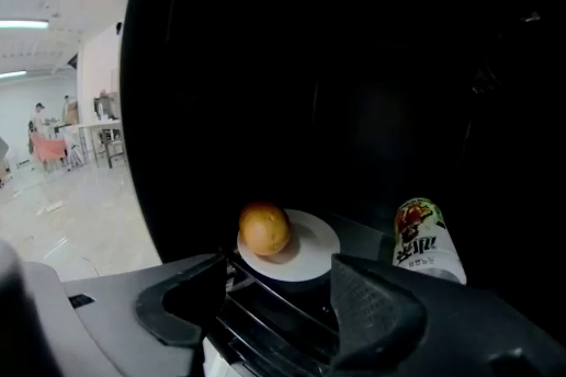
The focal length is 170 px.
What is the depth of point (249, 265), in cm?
19.5
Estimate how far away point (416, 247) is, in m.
0.14
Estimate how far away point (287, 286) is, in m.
0.18
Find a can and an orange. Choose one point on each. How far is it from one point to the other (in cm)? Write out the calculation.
Can: pixel (426, 237), depth ≈ 14.7 cm
Orange: pixel (263, 228), depth ≈ 19.0 cm
Offset across the image ≈ 18.9 cm
Depth offset = 19.0 − 14.7 = 4.3 cm
Straight-line distance = √(offset across the image² + depth offset²) = √(18.9² + 4.3²) = 19.4 cm
